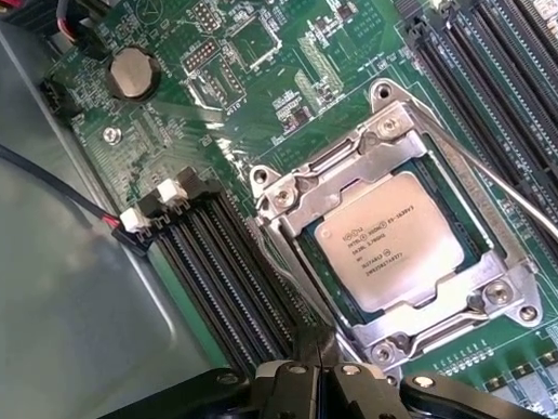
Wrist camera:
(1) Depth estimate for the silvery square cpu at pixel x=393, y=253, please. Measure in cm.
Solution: 15.1
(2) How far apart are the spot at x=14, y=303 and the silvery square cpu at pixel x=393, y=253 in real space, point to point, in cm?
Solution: 12.2
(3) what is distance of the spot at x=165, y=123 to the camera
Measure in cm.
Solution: 18.0
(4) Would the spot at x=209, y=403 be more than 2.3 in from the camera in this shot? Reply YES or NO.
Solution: YES
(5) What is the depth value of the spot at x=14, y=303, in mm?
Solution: 124
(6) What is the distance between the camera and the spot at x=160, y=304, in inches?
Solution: 7.1
